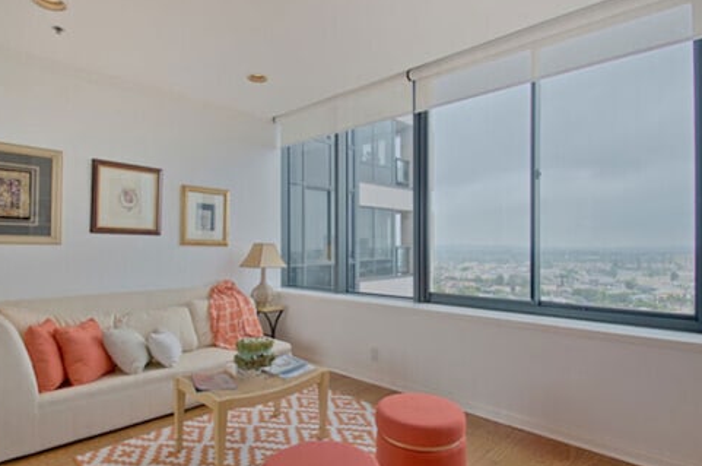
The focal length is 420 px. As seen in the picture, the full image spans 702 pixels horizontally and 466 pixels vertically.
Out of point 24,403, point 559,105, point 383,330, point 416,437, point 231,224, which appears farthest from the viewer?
point 231,224

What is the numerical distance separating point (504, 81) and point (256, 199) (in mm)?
2907

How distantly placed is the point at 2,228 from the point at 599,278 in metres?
4.29

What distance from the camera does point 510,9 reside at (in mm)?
2546

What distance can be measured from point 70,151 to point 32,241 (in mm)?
777

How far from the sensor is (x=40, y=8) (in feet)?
8.42

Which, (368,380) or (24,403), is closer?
(24,403)

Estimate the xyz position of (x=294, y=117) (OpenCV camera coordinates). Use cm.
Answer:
(-64, -131, 475)

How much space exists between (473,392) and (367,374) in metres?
1.04

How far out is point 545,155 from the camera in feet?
10.2

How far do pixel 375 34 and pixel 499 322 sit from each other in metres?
2.19

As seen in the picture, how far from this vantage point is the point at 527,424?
288 cm

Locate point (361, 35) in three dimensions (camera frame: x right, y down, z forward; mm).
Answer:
(73, -1374, 2897)

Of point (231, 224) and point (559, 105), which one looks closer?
point (559, 105)

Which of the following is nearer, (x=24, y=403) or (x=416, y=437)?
(x=416, y=437)

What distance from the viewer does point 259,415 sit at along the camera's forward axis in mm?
3081

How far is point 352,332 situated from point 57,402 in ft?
7.42

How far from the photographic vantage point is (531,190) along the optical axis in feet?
10.4

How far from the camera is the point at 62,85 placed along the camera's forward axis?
3.42 m

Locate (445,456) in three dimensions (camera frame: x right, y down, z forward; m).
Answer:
(0.43, 1.01, 1.93)

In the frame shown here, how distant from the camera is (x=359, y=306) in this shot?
3.92 meters

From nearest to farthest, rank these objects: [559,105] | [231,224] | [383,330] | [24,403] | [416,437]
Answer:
[416,437]
[24,403]
[559,105]
[383,330]
[231,224]

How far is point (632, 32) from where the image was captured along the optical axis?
2545 mm
